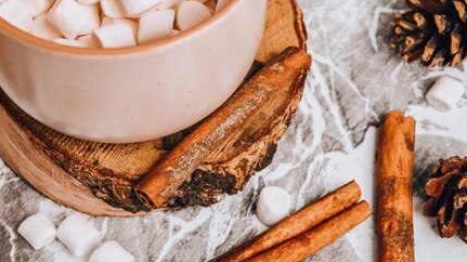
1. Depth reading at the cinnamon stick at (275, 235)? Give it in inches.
16.8 inches
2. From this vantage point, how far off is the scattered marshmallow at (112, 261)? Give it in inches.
16.5 inches
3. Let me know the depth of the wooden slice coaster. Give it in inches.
15.6 inches
